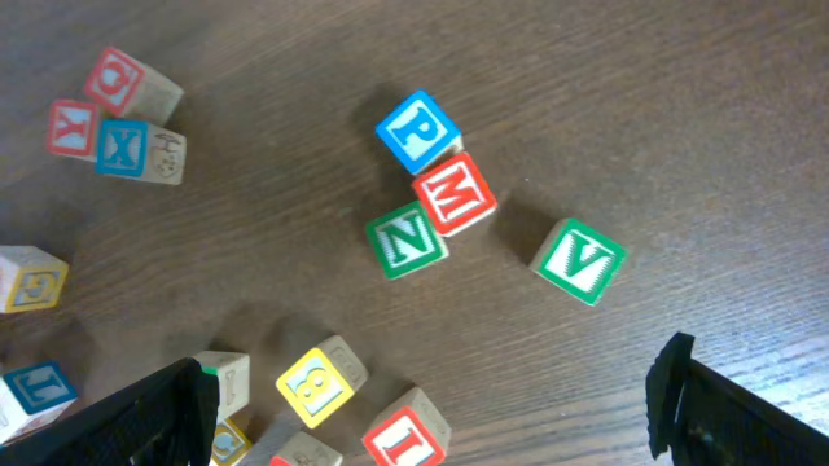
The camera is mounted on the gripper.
Operator: Checking alignment: is the blue cube @ [419, 131] over 14 millimeters off the gripper's pointing line? Answer yes or no.
Robot: Yes.
Operator: Does pushing the gripper 150 millimeters ahead make its fingertips overshoot the yellow-faced cube @ [327, 376]? Answer yes or no.
Robot: Yes.
Operator: Would the gripper's fingertips pass the blue cube @ [419, 131] on a forward move of 60 millimeters? Answer yes or no.
Robot: No.
Operator: Is the blue cube @ [419, 131] down or up from the yellow-faced cube @ [327, 376] as it appears in the image?
Robot: up
Operator: Does shifting the gripper leftward increase its distance from the yellow-faced cube @ [327, 376]? Answer yes or no.
Robot: No.
